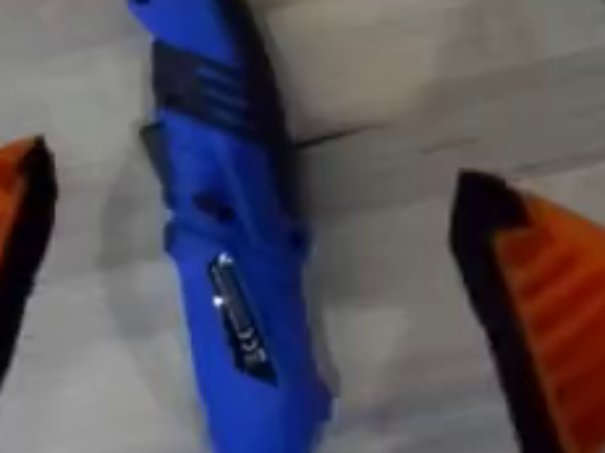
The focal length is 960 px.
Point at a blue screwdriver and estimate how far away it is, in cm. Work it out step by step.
Location: (218, 142)
Edges: (179, 272), (307, 244)
Size in pixels = √((307 − 179)² + (272 − 244)²) = 131 px
Real size ≈ 5.0 cm
Distance from the camera = focal length × real size / size in pixels = 960 × 5.0 / 131 = 36.6 cm
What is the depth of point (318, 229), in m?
0.393
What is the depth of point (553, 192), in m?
0.387
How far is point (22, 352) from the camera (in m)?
0.401
